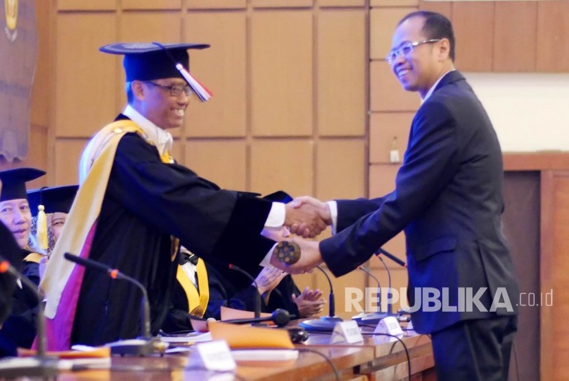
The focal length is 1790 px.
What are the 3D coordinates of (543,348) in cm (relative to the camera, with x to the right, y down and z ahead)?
(222, 135, 1530)

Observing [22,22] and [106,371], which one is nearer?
[106,371]

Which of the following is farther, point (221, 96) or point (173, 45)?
point (221, 96)

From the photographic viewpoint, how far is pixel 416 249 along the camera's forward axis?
243 inches

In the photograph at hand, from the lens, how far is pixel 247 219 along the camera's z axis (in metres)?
7.07

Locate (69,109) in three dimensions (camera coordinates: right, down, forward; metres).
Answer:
(-1.96, -0.73, 16.34)

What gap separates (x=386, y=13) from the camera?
1566cm

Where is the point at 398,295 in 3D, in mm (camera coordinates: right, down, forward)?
(977, 901, 15336)

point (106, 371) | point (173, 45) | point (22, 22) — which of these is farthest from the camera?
point (22, 22)

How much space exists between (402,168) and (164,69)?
4.57 ft

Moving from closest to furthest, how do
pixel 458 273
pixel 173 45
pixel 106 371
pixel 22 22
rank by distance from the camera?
pixel 106 371 → pixel 458 273 → pixel 173 45 → pixel 22 22

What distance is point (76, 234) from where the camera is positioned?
6727 mm

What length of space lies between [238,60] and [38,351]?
12317 mm

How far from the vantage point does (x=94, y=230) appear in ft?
22.1

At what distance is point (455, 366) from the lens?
19.1ft

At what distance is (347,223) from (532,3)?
804cm

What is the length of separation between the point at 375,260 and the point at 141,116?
8243 millimetres

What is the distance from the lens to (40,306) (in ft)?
12.7

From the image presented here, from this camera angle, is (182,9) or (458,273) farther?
(182,9)

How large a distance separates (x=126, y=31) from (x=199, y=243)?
9.65 meters

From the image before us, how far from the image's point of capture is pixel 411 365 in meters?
7.26

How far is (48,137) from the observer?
16281 mm

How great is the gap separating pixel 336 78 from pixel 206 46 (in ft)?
28.6
